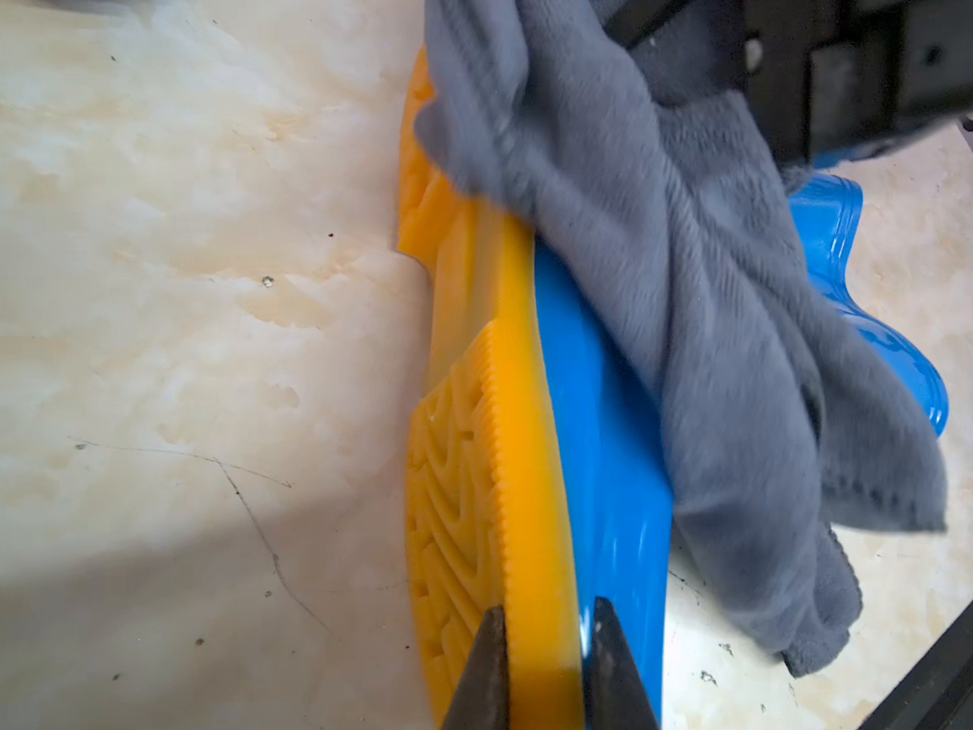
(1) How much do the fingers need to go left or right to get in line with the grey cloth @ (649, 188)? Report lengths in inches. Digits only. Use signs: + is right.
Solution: 0.9
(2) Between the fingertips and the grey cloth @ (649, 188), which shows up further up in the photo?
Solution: the grey cloth @ (649, 188)
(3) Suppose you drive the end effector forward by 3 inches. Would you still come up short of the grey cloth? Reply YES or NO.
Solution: NO
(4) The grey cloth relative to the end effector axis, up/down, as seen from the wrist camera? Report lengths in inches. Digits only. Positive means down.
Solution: -3.1
